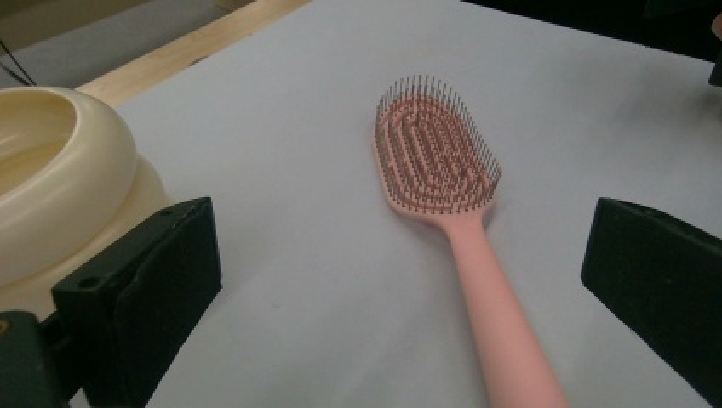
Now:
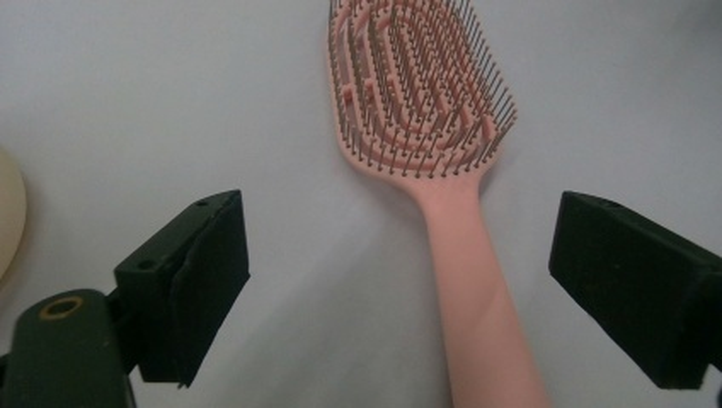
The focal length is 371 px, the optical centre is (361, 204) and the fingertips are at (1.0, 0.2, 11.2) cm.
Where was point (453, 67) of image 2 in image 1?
[459, 148]
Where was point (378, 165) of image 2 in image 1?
[415, 209]
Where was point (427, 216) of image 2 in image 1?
[450, 238]
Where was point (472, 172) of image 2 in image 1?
[477, 210]
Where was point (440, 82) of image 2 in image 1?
[451, 158]
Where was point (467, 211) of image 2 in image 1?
[476, 232]
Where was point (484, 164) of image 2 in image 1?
[484, 205]
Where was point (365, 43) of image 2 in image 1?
[399, 136]
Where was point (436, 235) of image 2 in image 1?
[458, 250]
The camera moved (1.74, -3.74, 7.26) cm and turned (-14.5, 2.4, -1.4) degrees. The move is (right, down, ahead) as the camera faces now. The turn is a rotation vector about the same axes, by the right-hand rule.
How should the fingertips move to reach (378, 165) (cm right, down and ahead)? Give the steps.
In image 1: (415, 209)
Lens distortion: small
With the camera's turn undone = (415, 209) rotated by (14.5, -2.4, 1.4) degrees = (401, 115)
Shift in y = 115 - 165 = -50 px
Pixels from centre = 115 - 204 = -89 px
Depth = (focal length * move down - pixels from centre * move ahead) / shift = (371 * (-3.74) - (-89) * 7.26) / (-50) = (-1387.54 - (-646.14)) / (-50) = -741.4 / (-50) = 14.8 cm
Right of the camera = (x - centre x) * depth / focal length = (378 - 361) * 14.8 / 371 = 0.7 cm
Down from the camera = (y - centre y) * depth / focal length = (165 - 204) * 14.8 / 371 = -1.6 cm
From the fingertips = (right, down, depth) - fingertips = (0.7, -1.6, 14.8) - (1.0, 0.2, 11.2) = (-0.3, -1.8, 3.6) cm
Between the fingers? no
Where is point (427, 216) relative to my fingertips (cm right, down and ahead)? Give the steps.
In image 1: (450, 238)
Lens distortion: small
With the camera's turn undone = (450, 238) rotated by (14.5, -2.4, 1.4) degrees = (435, 146)
Shift in y = 146 - 216 = -70 px
Pixels from centre = 146 - 204 = -58 px
Depth = (focal length * move down - pixels from centre * move ahead) / shift = (371 * (-3.74) - (-58) * 7.26) / (-70) = (-1387.54 - (-421.08)) / (-70) = -966.46 / (-70) = 13.8 cm
Right of the camera = (x - centre x) * depth / focal length = (427 - 361) * 13.8 / 371 = 2.5 cm
Down from the camera = (y - centre y) * depth / focal length = (216 - 204) * 13.8 / 371 = 0.4 cm
From the fingertips = (right, down, depth) - fingertips = (2.5, 0.4, 13.8) - (1.0, 0.2, 11.2) = (1.5, 0.2, 2.6) cm
Between the fingers? no
